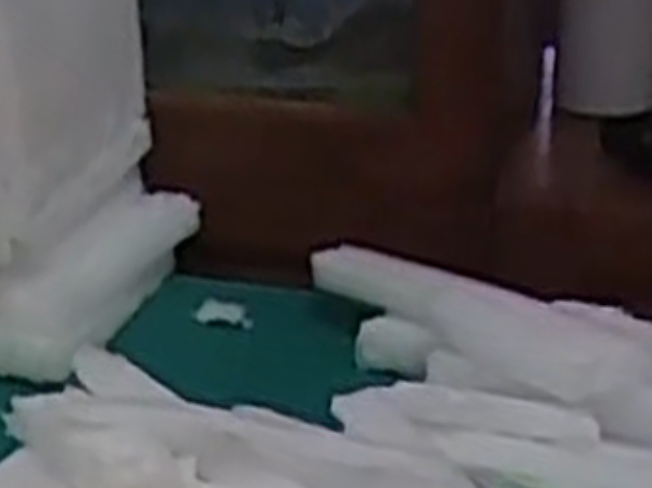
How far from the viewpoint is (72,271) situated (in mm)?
870

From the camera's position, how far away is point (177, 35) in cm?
101.3

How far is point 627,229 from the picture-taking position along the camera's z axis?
0.92 m

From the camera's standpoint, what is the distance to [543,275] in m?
0.97

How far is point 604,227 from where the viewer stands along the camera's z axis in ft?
3.04

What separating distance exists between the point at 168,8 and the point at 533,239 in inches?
10.96

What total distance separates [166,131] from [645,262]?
305mm

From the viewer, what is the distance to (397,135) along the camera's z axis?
35.83 inches

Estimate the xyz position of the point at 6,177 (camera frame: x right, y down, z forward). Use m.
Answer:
(-0.170, -0.035, 0.806)

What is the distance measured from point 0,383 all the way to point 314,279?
201mm

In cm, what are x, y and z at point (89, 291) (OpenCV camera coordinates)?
(-13.8, 2.7, 88.6)

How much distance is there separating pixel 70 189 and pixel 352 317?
0.575 feet

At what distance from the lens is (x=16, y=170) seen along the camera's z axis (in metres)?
0.81

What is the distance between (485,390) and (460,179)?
0.593 feet

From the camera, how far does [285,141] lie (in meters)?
0.94

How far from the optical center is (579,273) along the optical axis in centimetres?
95.2

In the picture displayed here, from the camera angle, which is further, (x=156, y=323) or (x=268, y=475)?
(x=156, y=323)

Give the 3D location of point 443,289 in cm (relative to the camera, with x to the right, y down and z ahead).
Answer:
(6.3, 2.4, 83.1)

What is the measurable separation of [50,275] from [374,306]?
18.2cm
